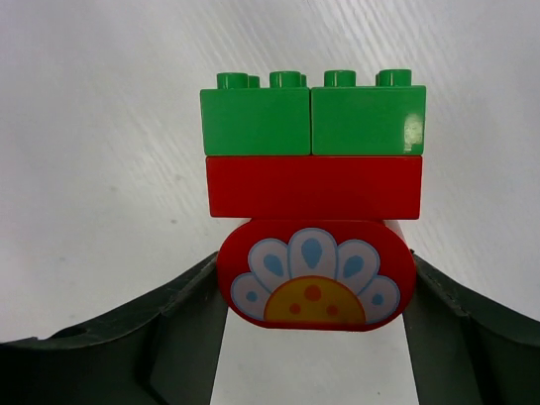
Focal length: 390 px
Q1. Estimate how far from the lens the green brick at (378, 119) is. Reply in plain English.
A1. About 11 centimeters.

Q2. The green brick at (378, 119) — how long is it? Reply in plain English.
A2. Roughly 3 centimeters at its longest.

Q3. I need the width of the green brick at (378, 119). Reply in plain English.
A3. It's about 2 centimeters across.

